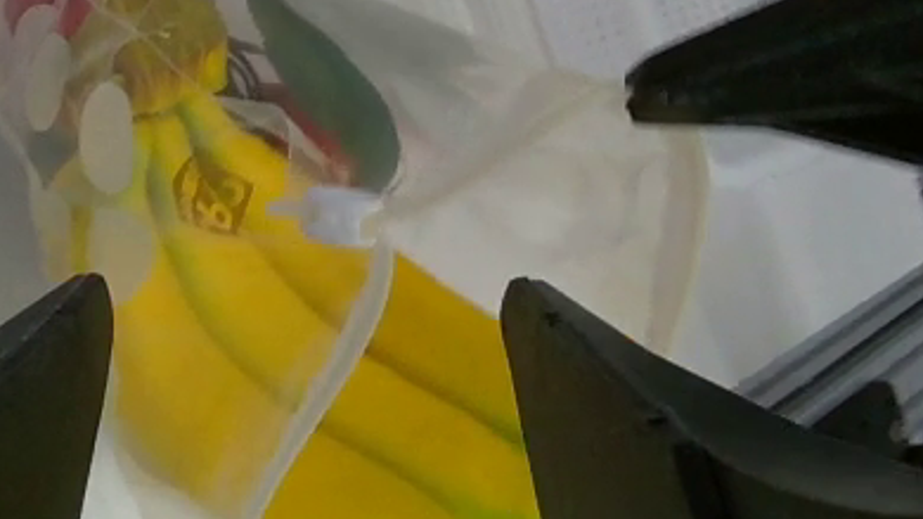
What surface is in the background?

The background is a plain white or pale grey surface.

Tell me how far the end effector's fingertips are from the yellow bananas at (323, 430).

Roughly 10.7 cm.

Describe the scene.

A clear plastic bag with printed pictures of fruit lies in front of a pale background, with yellow bananas showing on it or through it. A whitish tie or cord hangs across the middle. Dark gripper fingers reach in from the edges of the view.

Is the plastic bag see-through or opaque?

Mostly see-through

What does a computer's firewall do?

Filters network traffic

